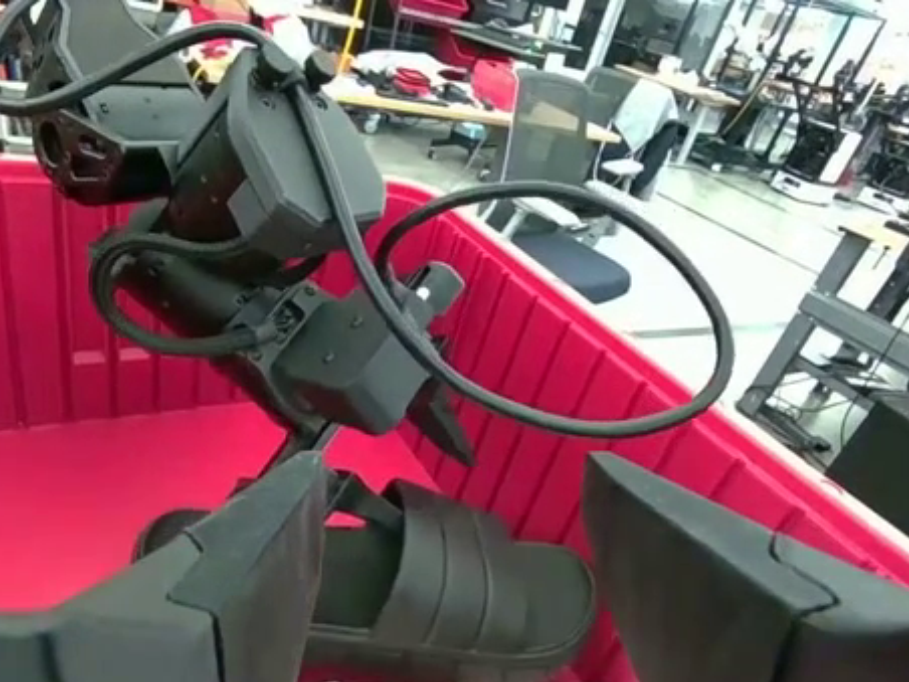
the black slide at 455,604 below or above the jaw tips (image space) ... Below
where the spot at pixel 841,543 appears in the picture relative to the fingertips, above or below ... Below
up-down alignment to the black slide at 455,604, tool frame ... Down by 169 mm
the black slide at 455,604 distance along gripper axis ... 165 mm
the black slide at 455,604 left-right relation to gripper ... Right
